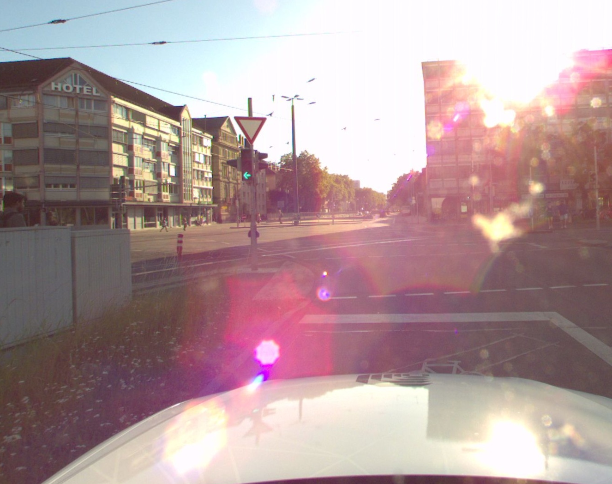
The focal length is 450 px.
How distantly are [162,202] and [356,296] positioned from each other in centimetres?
6525

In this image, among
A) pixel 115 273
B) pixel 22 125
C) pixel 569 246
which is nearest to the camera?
pixel 115 273

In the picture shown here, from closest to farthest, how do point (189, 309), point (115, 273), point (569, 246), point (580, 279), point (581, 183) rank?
point (189, 309) < point (115, 273) < point (580, 279) < point (569, 246) < point (581, 183)

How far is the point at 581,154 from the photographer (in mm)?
40580

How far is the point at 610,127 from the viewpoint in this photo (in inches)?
1815

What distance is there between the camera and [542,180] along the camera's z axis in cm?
4886

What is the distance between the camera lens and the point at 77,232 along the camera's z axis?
560cm

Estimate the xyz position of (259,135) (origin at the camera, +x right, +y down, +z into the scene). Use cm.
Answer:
(-113, -281, 1207)

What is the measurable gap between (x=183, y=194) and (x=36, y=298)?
2850 inches

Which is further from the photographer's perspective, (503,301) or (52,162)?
(52,162)

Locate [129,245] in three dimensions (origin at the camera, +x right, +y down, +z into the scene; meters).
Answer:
(-2.12, 0.02, 6.10)

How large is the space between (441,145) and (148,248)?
167 ft

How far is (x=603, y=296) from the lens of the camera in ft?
22.2

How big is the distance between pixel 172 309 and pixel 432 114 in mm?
51901

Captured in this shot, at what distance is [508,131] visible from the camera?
4427 centimetres

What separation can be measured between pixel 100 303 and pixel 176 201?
2804 inches

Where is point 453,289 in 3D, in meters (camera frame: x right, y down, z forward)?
(2.82, 0.89, 8.18)

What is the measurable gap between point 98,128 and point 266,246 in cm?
4458

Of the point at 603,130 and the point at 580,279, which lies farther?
the point at 603,130

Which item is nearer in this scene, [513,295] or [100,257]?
[100,257]

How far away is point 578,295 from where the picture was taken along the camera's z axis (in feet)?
23.0

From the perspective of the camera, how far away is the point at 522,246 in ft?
51.1

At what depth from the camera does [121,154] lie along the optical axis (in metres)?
60.5
